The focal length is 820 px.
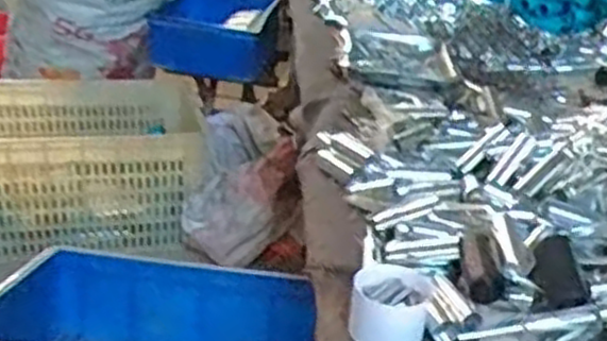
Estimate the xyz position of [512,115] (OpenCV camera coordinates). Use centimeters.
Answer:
(28.5, -7.5, 110.9)

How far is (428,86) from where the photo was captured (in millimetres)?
1209

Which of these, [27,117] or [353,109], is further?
[27,117]

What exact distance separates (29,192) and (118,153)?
0.599 ft

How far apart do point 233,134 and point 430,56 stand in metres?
0.701

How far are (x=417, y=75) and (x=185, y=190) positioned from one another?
675 millimetres

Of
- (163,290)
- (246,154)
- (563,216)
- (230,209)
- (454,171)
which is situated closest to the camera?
(563,216)

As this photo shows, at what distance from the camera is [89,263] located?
1037mm

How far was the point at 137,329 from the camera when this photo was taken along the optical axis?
1073 mm

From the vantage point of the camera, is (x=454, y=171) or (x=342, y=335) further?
(x=454, y=171)

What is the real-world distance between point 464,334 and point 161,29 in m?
1.545

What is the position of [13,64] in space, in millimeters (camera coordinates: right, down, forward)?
(-712, -258, 2130)

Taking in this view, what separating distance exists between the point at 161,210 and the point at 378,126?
852mm

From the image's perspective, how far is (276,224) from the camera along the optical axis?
174.1 centimetres

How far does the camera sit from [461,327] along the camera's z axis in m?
0.682

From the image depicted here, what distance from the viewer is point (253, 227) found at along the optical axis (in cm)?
173.5

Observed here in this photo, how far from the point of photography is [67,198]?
1.674m

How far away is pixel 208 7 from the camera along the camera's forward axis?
244.1 centimetres

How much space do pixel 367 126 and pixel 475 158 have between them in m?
0.155

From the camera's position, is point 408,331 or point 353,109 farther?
point 353,109

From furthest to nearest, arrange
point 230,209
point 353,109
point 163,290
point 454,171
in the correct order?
point 230,209, point 353,109, point 163,290, point 454,171

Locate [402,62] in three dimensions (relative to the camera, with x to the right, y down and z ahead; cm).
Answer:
(15.8, -17.2, 132.1)

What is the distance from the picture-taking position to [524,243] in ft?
2.420
